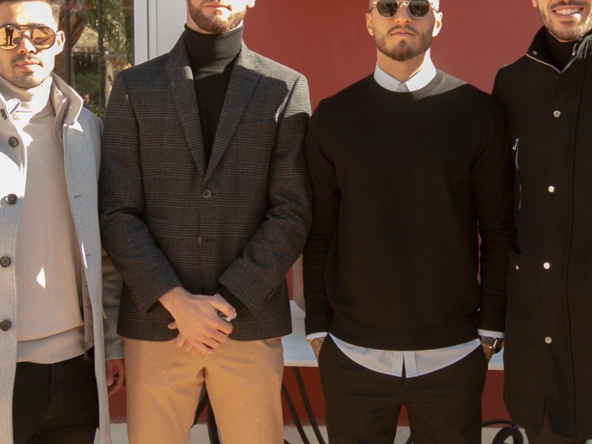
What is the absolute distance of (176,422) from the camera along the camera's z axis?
9.03ft

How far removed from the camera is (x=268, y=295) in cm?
270

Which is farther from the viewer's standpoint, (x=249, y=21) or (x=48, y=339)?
(x=249, y=21)

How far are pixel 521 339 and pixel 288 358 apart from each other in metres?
1.33

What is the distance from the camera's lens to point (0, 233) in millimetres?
2464

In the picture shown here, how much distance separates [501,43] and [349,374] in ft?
7.44

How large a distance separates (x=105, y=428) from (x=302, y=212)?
33.9 inches

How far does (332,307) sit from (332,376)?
22 centimetres

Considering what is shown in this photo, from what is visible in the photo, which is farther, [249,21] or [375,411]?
[249,21]

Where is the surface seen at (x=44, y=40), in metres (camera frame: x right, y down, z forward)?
(-0.72, -0.52, 2.56)

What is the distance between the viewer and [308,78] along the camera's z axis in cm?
443

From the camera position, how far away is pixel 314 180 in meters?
2.72

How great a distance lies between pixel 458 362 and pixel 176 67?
1.23m

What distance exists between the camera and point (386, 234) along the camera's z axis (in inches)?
101

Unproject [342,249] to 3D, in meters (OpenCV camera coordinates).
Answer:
(0.14, 0.08, 2.67)

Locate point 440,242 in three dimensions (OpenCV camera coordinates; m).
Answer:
(0.42, 0.06, 2.58)

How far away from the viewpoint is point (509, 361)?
2.62 meters

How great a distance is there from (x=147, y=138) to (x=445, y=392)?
1.17 metres

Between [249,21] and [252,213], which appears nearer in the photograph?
[252,213]

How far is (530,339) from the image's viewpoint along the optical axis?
8.35 ft

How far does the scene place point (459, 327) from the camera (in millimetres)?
2597
